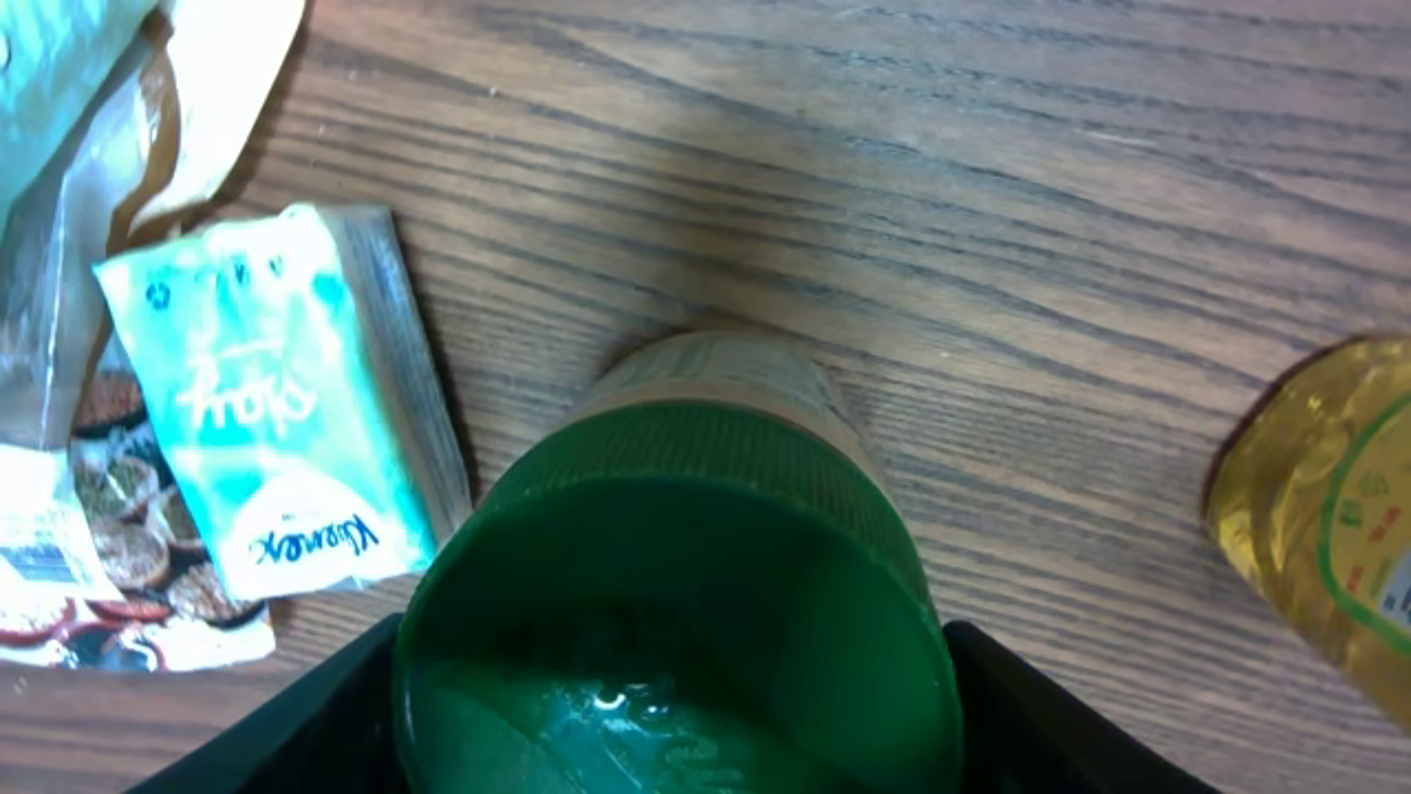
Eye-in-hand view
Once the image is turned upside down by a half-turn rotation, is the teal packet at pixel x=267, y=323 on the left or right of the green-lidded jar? Right.
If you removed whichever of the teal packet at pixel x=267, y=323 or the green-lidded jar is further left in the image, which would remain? The green-lidded jar.
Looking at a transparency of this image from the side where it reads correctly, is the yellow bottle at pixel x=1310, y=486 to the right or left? Right.
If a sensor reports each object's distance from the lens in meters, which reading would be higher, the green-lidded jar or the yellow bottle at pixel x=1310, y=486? The yellow bottle.
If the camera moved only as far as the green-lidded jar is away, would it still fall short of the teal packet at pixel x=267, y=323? Yes.
